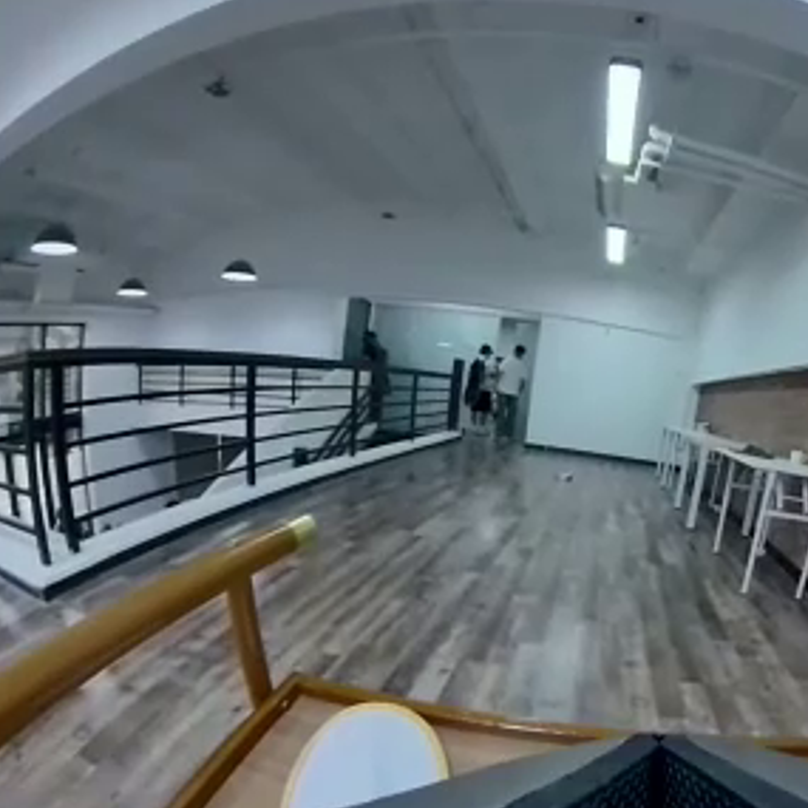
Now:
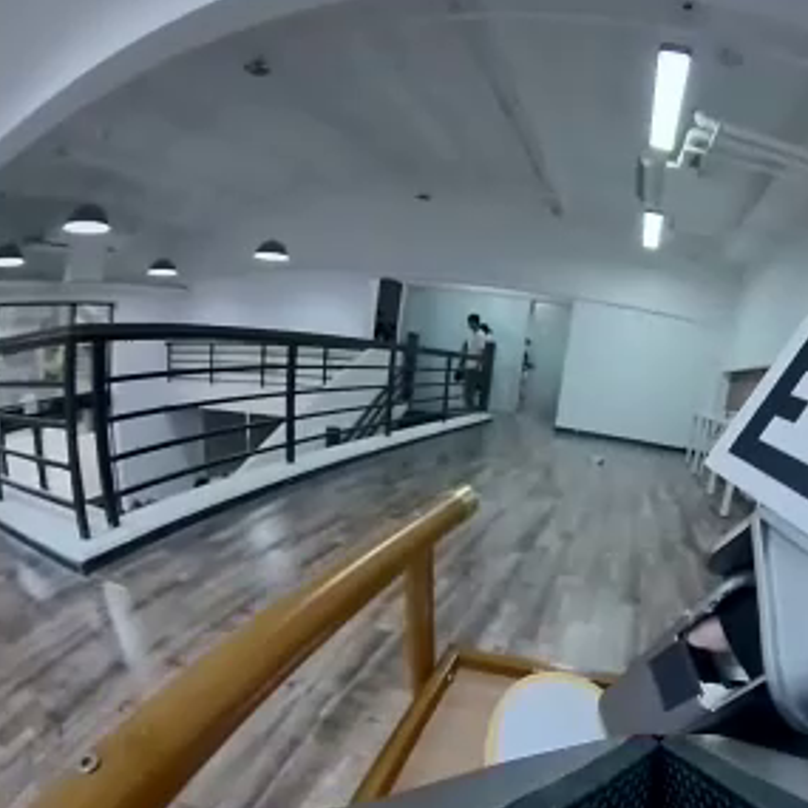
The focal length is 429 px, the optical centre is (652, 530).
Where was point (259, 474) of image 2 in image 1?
[223, 497]
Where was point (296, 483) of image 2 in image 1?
[259, 505]
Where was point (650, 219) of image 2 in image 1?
[613, 234]
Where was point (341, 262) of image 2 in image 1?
[309, 281]
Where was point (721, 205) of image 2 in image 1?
[682, 218]
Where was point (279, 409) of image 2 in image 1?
[243, 431]
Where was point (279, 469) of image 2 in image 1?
[242, 491]
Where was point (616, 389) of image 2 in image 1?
[585, 404]
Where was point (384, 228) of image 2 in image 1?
[350, 247]
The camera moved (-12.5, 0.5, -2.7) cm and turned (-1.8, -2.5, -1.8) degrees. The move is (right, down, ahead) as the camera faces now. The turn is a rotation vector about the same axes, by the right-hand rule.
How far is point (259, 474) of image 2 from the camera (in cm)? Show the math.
Same point in image 1: (223, 497)
Lens distortion: too large to triangulate
Depth: about 220.7 cm
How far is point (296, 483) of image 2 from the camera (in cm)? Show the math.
Same point in image 1: (259, 505)
Lens distortion: too large to triangulate
Depth: about 241.5 cm
